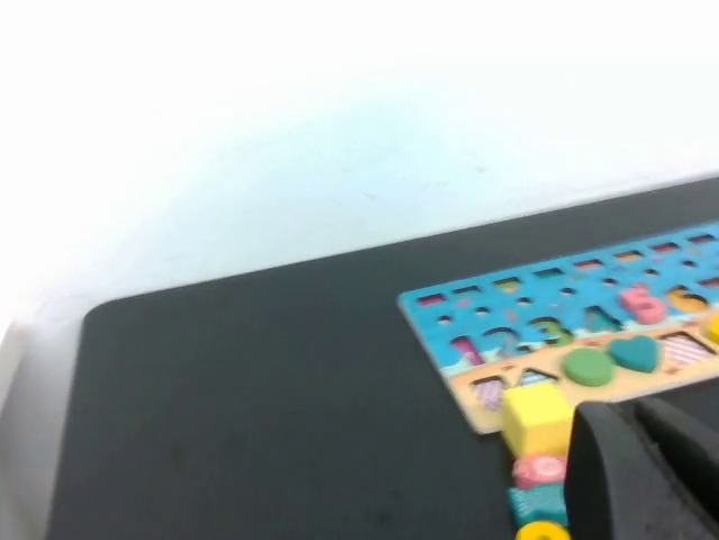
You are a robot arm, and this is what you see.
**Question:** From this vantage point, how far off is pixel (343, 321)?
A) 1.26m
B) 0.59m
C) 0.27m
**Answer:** B

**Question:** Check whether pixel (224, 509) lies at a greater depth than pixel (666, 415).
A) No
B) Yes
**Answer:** B

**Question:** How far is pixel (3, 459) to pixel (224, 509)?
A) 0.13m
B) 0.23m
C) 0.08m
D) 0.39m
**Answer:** D

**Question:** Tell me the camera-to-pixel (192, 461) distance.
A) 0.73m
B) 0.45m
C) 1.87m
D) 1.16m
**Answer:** B

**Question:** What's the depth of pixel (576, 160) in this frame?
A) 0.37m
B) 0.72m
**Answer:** B

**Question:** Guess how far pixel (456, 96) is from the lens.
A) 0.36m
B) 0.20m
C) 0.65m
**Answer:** C

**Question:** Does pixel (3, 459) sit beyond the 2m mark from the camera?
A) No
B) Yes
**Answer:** A

